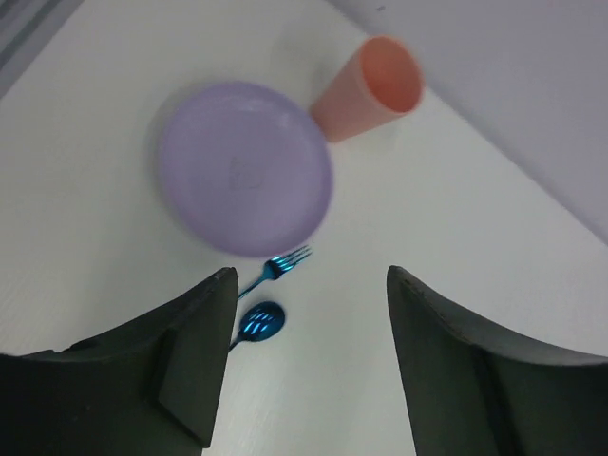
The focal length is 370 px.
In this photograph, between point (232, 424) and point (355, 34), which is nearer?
point (232, 424)

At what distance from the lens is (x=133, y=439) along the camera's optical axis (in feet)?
0.226

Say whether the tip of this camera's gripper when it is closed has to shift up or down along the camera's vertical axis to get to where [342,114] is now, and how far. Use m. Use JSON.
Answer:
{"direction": "up", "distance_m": 0.145}

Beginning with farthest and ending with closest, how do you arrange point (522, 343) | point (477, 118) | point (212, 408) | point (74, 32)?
point (477, 118) → point (74, 32) → point (212, 408) → point (522, 343)

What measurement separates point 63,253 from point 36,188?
63 mm

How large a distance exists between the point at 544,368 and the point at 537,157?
2.359 feet

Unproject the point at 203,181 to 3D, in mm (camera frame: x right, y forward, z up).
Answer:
(-113, 400, 50)

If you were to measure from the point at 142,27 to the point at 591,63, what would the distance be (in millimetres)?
543

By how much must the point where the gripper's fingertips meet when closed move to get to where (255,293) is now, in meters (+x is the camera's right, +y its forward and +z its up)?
(-0.060, 0.261, -0.052)

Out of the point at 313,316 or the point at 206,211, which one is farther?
the point at 313,316

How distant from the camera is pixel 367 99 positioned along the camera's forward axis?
0.362 m

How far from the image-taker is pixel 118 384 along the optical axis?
0.195 ft

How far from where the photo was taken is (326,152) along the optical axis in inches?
17.86

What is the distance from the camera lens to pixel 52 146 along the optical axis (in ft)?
1.122

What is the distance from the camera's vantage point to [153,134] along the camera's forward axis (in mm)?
385

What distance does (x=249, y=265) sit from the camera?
41.3cm

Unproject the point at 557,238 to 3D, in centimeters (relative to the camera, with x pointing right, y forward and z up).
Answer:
(46.9, 69.4, -1.9)

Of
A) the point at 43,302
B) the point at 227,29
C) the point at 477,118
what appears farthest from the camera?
the point at 477,118

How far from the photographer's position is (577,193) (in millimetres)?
685

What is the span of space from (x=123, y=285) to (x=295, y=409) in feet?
0.751

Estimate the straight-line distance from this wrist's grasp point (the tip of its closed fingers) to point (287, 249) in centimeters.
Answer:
27.8

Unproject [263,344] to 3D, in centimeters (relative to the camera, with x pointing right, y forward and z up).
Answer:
(-5.0, 40.7, -12.7)

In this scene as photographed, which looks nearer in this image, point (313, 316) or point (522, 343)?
point (522, 343)

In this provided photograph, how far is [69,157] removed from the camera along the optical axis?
34.7cm

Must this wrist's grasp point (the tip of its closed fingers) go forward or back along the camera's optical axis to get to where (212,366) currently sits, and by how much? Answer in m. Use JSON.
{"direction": "back", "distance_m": 0.038}

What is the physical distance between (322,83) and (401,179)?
0.173 metres

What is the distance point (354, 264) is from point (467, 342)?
1.324 feet
